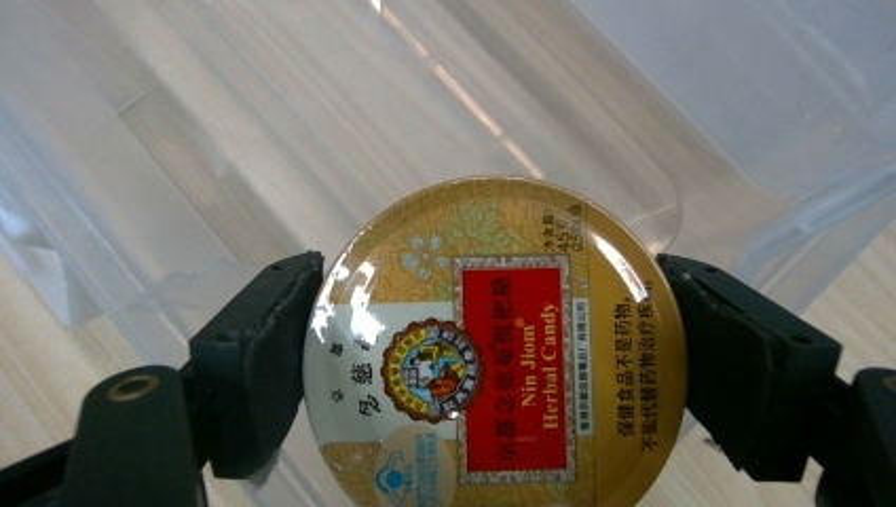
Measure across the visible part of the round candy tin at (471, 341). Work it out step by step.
Actual span: about 5.9 cm
Edge pixels: (307, 341), (683, 341)
Apparent span = 683 - 307 = 376 px
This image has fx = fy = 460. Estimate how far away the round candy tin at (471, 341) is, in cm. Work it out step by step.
Distance from the camera = focal length * actual span / apparent span = 460 * 5.9 / 376 = 7.2 cm
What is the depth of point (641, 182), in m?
0.215
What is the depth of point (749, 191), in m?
0.217
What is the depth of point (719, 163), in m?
0.219
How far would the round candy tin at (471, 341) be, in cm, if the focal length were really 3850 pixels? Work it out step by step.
Distance from the camera = focal length * actual span / apparent span = 3850 * 5.9 / 376 = 60.4 cm
